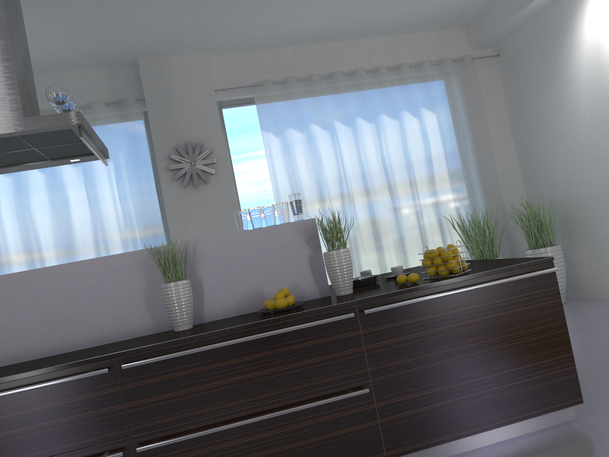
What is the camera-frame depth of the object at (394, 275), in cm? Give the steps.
Edges: (383, 276), (409, 268)
True size across the view ≈ 17.3 cm
Apparent size = √((409 - 383)² + (276 - 268)²) = 27 px
Focal length ≈ 530 px
Distance from the camera = focal length × true size / apparent size = 530 × 17.3 / 27 = 339.6 cm
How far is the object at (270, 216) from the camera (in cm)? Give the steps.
Edges: (268, 205), (271, 225)
True size across the view ≈ 11.6 cm
Apparent size = √((271 - 268)² + (225 - 205)²) = 20 px
Distance from the camera = focal length × true size / apparent size = 530 × 11.6 / 20 = 307.4 cm
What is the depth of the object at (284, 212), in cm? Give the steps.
Edges: (282, 202), (285, 222)
True size across the view ≈ 11.8 cm
Apparent size = √((285 - 282)² + (222 - 202)²) = 20 px
Distance from the camera = focal length × true size / apparent size = 530 × 11.8 / 20 = 312.7 cm
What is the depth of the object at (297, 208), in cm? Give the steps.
Edges: (295, 199), (298, 220)
True size across the view ≈ 12.2 cm
Apparent size = √((298 - 295)² + (220 - 199)²) = 21 px
Distance from the camera = focal length × true size / apparent size = 530 × 12.2 / 21 = 307.9 cm
